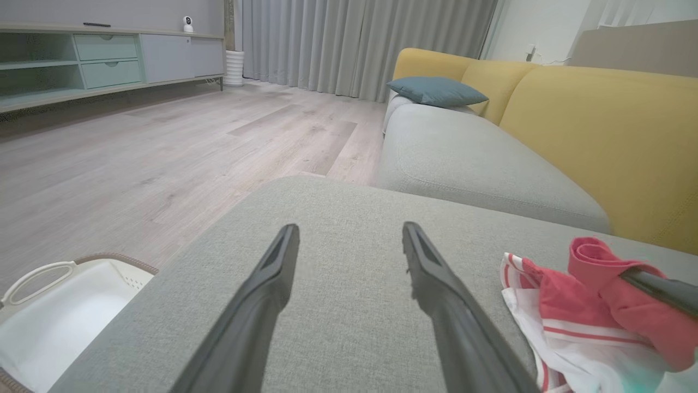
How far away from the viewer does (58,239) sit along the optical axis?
2.410ft

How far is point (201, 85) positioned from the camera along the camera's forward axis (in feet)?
9.37

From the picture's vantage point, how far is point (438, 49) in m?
3.26

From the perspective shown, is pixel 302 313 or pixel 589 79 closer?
pixel 302 313

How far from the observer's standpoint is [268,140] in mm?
1677

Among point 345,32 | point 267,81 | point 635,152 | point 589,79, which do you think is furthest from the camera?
point 267,81

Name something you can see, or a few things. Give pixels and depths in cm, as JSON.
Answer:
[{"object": "garment", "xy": [589, 311], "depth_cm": 22.5}]

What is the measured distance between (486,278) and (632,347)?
0.419 feet

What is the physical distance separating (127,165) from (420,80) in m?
1.70

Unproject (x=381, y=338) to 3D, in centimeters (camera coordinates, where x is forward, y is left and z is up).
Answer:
(22.2, -2.8, -10.9)

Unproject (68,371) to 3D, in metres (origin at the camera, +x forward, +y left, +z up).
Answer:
(0.189, 0.214, -0.125)

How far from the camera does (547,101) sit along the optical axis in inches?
42.93

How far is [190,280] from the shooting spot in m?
0.26

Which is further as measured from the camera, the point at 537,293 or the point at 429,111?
the point at 429,111

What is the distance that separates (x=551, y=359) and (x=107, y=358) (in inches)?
13.95

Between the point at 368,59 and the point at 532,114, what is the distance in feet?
9.05

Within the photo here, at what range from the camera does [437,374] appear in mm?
200

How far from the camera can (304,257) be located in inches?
11.61
